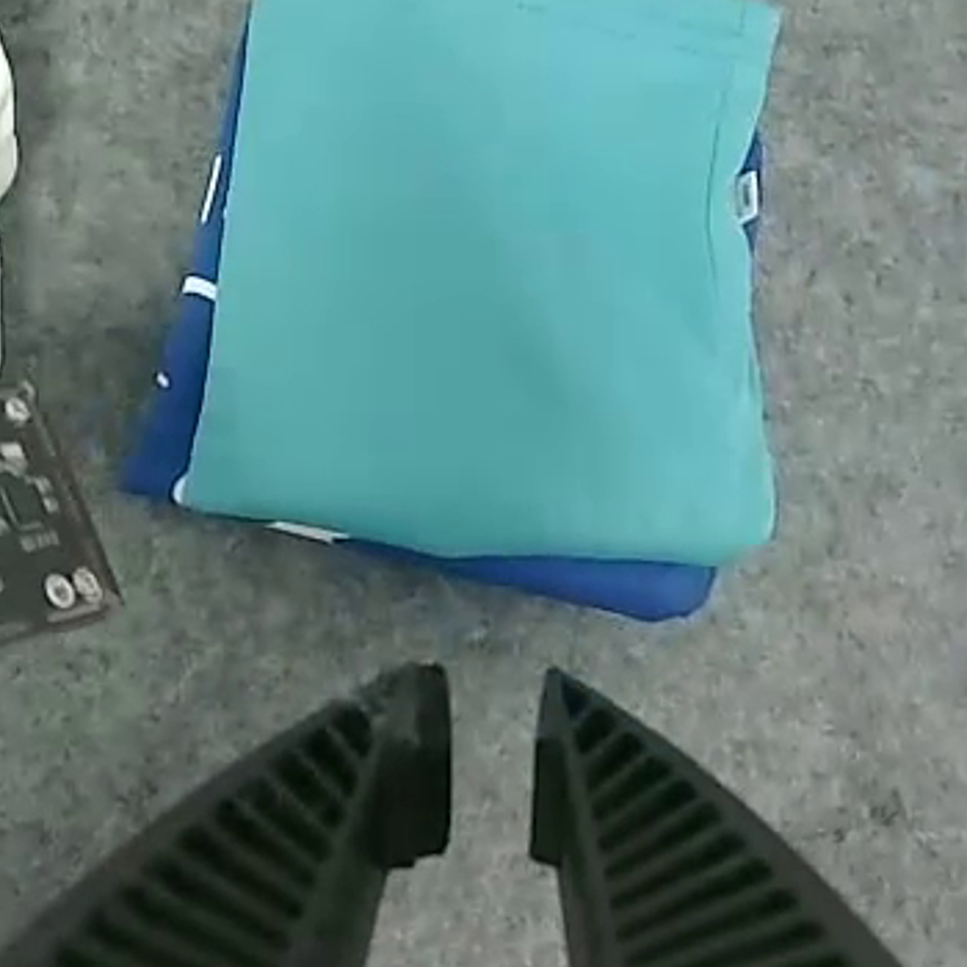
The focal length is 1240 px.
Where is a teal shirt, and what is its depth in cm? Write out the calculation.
Position in the image: (490, 252)
Opposite edges: (211, 176), (752, 314)
Apparent span = sqrt((752 - 211)^2 + (314 - 176)^2) = 558 px
True span ≈ 14.3 cm
Depth = focal length * true span / apparent span = 1240 * 14.3 / 558 = 31.8 cm
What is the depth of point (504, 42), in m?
0.33
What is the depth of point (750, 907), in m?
0.09
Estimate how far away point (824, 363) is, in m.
0.40
